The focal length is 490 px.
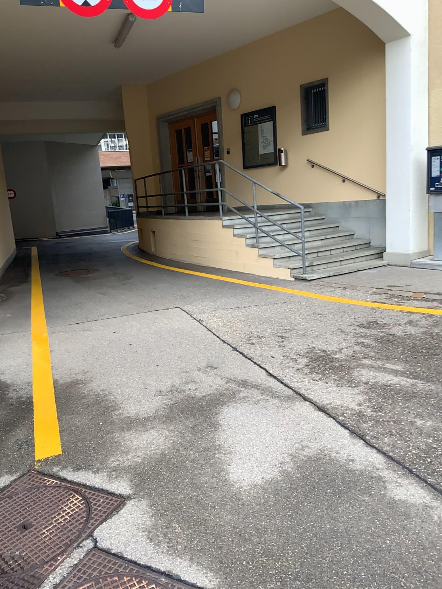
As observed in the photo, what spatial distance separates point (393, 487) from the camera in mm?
2441

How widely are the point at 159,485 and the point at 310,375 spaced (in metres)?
1.65

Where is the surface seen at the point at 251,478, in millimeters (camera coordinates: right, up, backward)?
(164, -1010, -2592)

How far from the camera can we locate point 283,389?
3611mm

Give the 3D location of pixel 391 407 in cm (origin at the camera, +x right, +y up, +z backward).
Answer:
(113, -79, -322)

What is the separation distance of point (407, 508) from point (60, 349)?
344 cm

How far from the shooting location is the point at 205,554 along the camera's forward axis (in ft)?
6.85

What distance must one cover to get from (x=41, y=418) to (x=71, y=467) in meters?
0.33

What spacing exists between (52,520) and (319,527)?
1.28 metres

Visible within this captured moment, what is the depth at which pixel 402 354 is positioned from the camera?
13.5ft

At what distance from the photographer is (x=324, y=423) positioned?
122 inches

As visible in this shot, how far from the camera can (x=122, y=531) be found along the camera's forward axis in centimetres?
226

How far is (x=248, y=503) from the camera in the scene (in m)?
2.39

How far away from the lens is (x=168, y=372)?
404 centimetres

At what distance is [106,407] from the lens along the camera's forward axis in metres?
3.50

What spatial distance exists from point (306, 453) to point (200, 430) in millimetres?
694

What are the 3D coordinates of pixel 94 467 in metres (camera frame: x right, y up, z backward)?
(-0.72, -1.02, -2.79)
